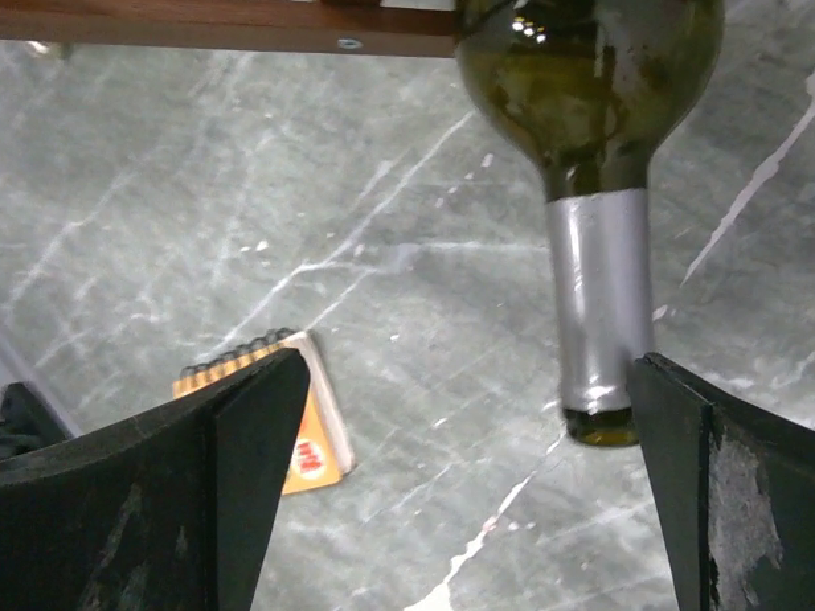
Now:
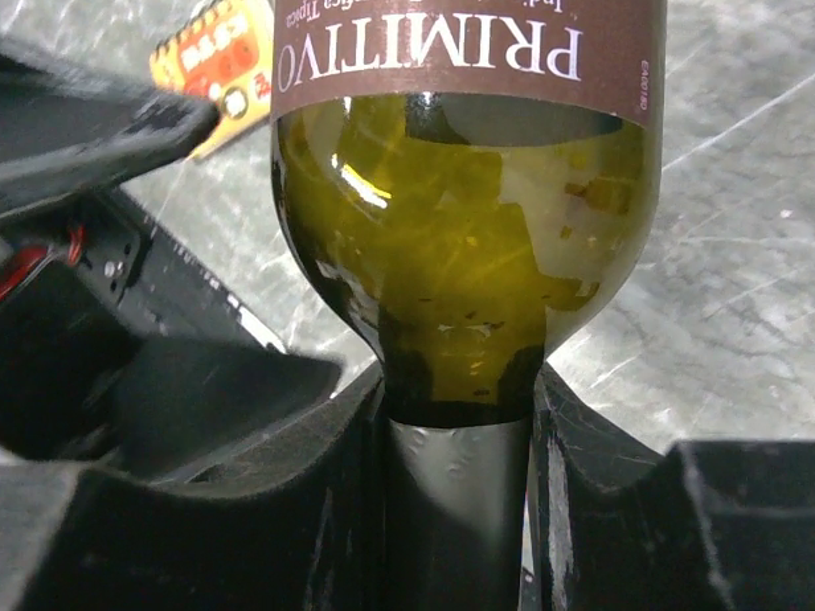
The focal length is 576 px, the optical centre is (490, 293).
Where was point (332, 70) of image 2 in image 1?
out of view
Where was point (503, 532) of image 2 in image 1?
moved
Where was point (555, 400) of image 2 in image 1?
on the gripper
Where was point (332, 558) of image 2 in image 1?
on the gripper
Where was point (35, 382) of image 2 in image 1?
out of view
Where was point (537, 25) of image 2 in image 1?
out of view
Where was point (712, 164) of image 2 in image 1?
out of view
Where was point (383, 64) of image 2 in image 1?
out of view
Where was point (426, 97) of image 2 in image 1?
out of view
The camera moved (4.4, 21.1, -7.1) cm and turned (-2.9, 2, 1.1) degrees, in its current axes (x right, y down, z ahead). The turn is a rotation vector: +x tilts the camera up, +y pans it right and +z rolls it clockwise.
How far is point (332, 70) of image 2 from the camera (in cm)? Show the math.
Same point in image 1: out of view, so can't triangulate
Depth by eye: about 8.4 cm
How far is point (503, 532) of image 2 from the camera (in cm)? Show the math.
Same point in image 1: it moved, so can't triangulate
Depth by eye: about 10.8 cm
